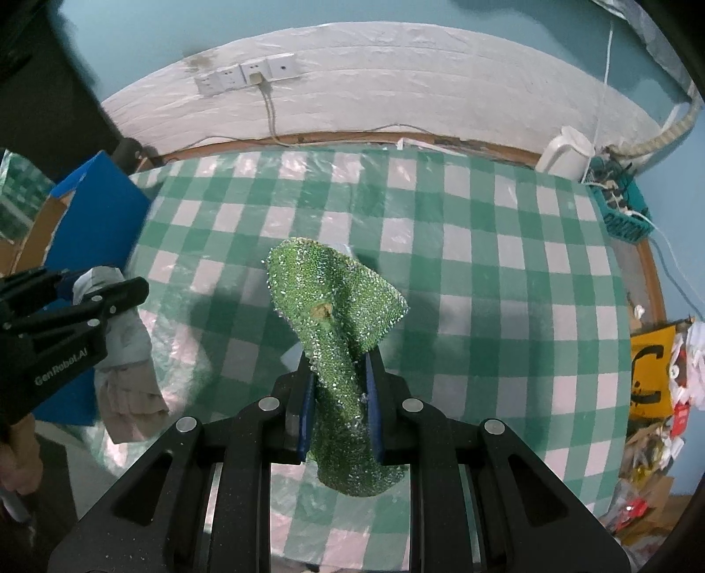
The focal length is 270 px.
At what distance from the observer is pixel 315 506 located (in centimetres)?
16.1

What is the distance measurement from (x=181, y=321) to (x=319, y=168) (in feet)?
0.704

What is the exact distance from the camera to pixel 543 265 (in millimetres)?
224

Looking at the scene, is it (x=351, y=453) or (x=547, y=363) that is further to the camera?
(x=547, y=363)

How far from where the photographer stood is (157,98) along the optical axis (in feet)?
2.044

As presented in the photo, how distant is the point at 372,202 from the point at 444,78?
618 millimetres

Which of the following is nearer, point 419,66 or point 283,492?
point 283,492

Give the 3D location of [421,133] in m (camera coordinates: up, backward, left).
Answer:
(0.492, -0.755, -0.261)

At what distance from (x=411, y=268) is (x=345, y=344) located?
0.153 metres

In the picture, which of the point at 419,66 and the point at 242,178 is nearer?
the point at 242,178

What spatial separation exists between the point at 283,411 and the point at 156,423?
0.479ft

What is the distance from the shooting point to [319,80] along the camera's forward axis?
620 mm

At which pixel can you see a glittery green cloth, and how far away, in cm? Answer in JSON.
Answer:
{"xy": [335, 326], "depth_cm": 11.0}

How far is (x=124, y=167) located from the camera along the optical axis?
73.3 cm

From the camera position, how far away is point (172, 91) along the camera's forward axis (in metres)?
0.611

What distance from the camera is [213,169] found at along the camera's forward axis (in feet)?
0.957

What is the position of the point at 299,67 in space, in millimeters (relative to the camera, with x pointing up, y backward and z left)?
(612, -576, 116)

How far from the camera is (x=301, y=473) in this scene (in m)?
0.178
